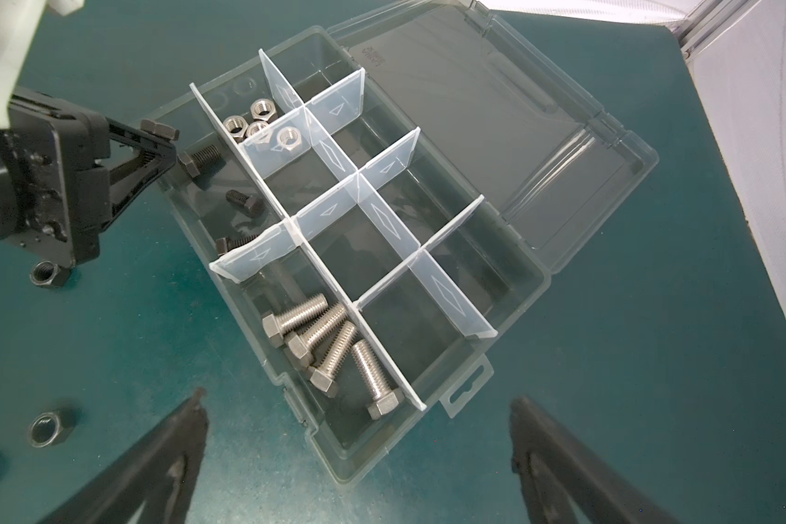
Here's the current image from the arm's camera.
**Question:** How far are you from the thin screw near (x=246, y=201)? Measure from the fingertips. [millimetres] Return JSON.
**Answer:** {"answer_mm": 230}

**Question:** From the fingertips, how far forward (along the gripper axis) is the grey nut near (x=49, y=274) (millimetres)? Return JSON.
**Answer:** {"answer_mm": 160}

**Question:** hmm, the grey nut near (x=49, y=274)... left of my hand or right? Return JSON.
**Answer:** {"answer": "left"}

